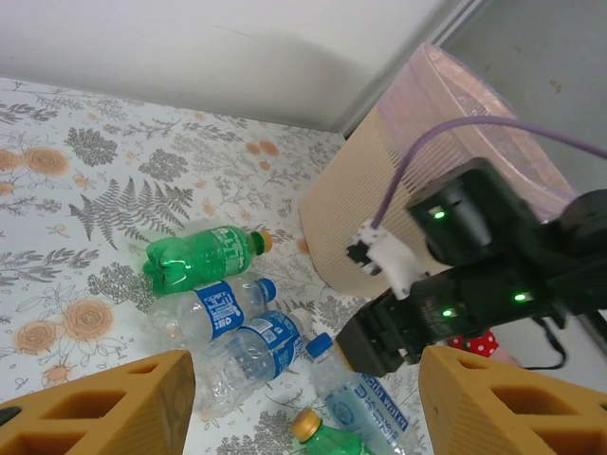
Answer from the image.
Pixel (260, 257) is farther from the camera than the bin at (417, 142) by 4.8 inches.
From where the picture was taken, pixel (351, 253) is about 14.0 inches away.
Looking at pixel (537, 91) and pixel (221, 325), what sits nearer the lens is pixel (221, 325).
Pixel (340, 318) is at a depth of 21.4 inches.
The z-distance from the camera to pixel (260, 29) is 24.2 inches.
